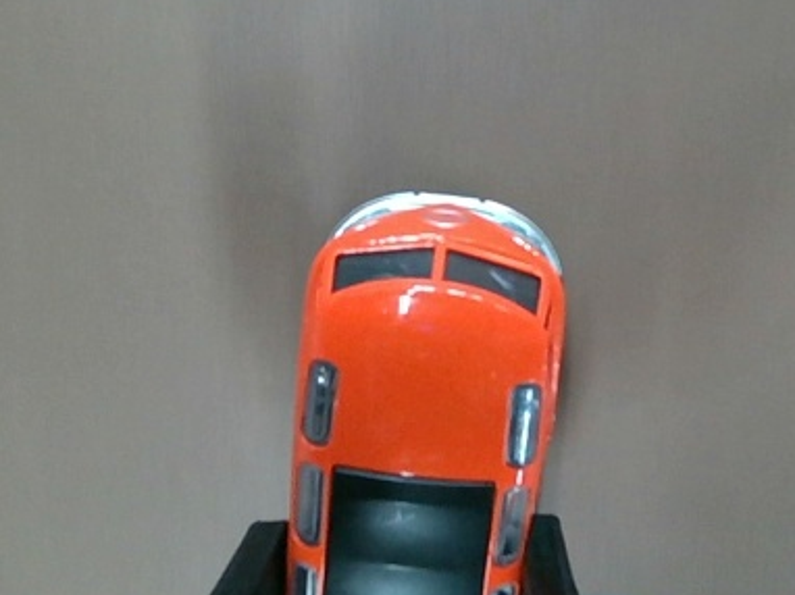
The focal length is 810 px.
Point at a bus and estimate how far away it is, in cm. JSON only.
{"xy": [433, 311], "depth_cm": 13.0}
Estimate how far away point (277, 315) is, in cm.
18.0
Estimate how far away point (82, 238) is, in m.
0.178
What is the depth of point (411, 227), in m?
0.137
